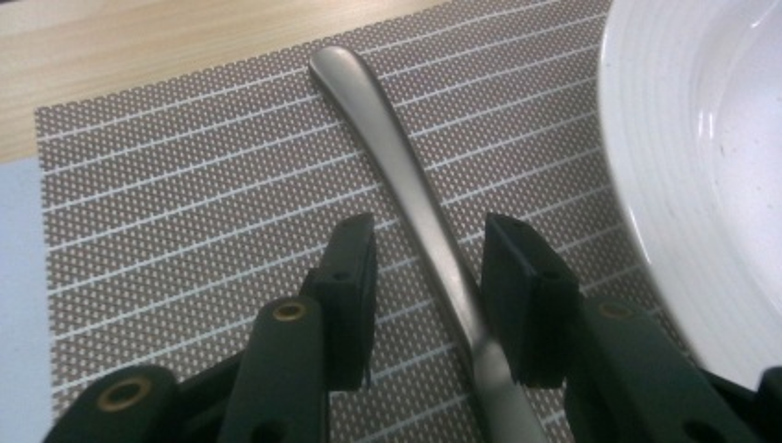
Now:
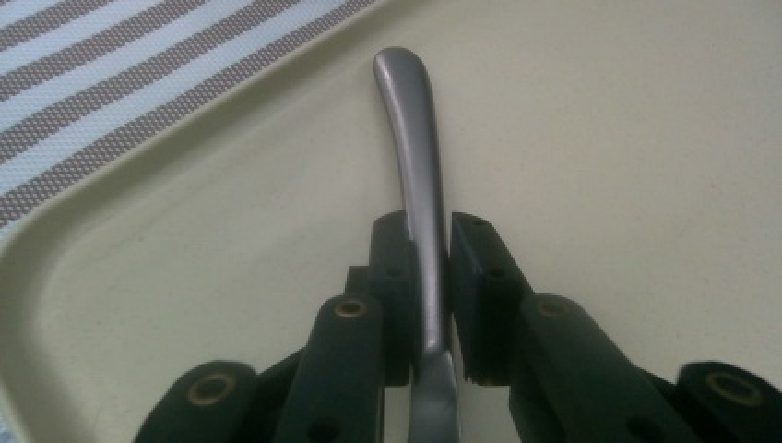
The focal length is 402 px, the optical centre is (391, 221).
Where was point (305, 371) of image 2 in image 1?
on the gripper
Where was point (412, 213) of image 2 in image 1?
moved
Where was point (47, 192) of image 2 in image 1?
out of view
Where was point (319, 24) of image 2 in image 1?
out of view
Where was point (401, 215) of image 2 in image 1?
on the gripper
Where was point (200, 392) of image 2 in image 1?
on the gripper
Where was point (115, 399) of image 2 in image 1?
out of view
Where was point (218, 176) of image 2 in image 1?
out of view
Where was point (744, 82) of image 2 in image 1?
out of view
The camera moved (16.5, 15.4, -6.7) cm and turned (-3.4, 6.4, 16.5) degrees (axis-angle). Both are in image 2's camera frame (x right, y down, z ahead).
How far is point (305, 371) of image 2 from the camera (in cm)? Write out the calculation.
In image 1: it moves with the camera, so can't triangulate
Depth by eye: about 5.6 cm
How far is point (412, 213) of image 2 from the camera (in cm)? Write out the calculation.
In image 1: it moved, so can't triangulate
Depth by eye: about 9.8 cm
